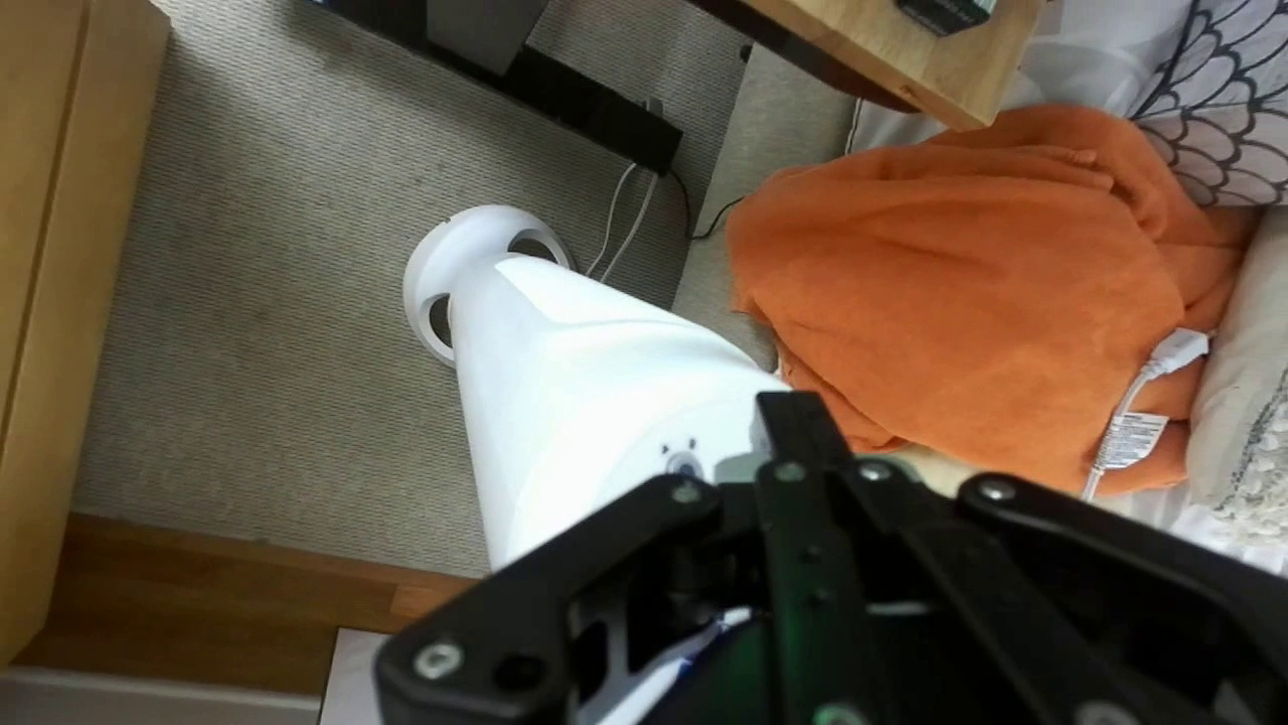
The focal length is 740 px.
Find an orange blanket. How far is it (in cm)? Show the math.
Pixel: (972, 268)
Edges: (849, 156), (1125, 388)
Size in pixels = sqrt((1125 - 849)^2 + (388 - 156)^2) = 361 px
Actual size: about 28.3 cm
Distance from the camera = focal length * actual size / size in pixels = 740 * 28.3 / 361 = 58.0 cm
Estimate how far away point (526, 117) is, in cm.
108.4
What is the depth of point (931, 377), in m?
0.54
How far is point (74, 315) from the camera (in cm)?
84.4
